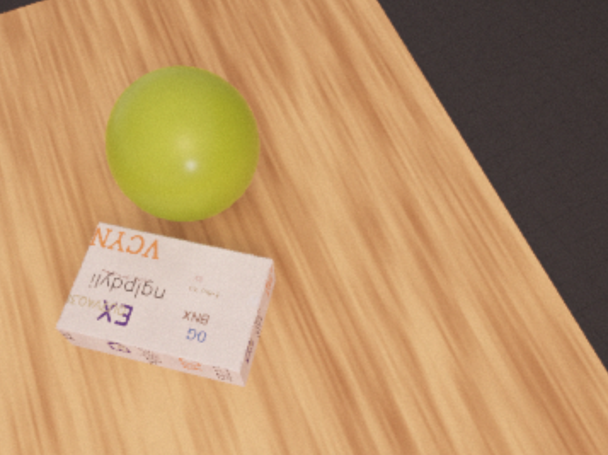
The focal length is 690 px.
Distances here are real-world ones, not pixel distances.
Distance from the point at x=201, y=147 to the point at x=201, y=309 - 6.5 cm
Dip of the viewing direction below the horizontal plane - 62°
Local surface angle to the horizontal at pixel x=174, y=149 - 37°
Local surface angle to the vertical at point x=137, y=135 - 55°
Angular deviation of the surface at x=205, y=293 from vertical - 90°
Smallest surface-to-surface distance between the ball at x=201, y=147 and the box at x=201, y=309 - 0.8 cm
